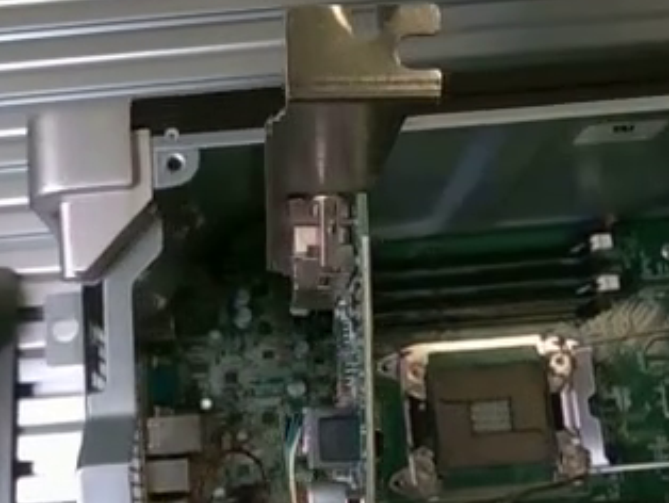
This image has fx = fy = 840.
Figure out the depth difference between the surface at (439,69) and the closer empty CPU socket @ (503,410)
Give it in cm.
About 7.8 cm.

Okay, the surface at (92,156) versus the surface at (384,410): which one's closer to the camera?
I'd say the surface at (92,156).

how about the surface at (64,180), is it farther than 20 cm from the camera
yes

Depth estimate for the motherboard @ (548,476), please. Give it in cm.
Maybe 39.8 cm.

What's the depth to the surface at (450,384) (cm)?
40.8 cm, roughly.

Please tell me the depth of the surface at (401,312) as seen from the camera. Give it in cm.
41.7 cm from the camera.

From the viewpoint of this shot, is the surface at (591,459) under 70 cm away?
yes

